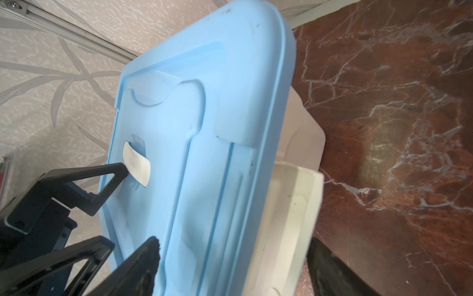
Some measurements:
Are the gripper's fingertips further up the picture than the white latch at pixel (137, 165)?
No.

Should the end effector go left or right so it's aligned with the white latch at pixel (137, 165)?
Left.

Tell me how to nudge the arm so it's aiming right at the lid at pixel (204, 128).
0.014 metres to the left, 0.053 metres up.

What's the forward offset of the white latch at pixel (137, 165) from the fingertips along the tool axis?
0.084 metres.

